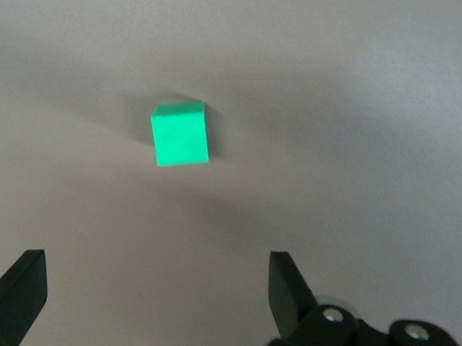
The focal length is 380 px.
green cube in view ... Yes.
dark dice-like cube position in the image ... Not visible.
